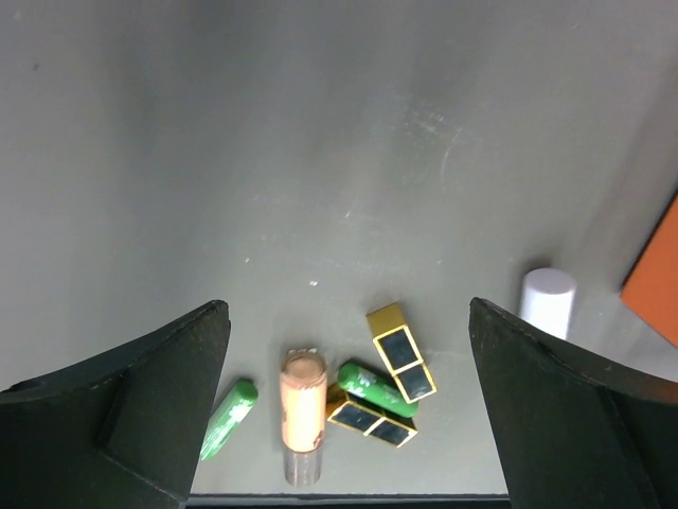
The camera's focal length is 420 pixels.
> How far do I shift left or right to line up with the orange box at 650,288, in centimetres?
right: 21.2 centimetres
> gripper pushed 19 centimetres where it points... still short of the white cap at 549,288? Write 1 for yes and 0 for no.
0
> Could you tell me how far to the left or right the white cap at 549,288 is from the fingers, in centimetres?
right: 13.1 centimetres
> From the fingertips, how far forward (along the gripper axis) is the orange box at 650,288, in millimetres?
86 millimetres
